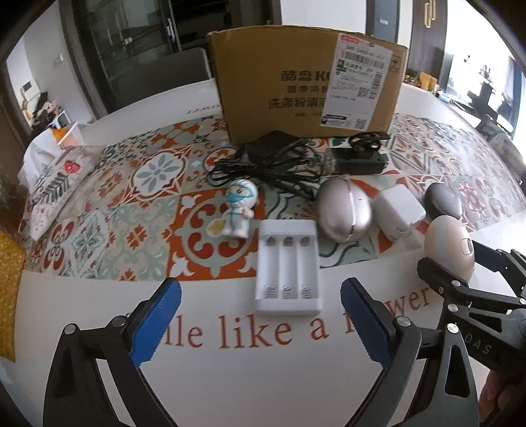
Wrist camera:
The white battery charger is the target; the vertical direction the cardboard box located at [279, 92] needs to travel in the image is down.
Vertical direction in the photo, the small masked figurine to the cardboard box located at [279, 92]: up.
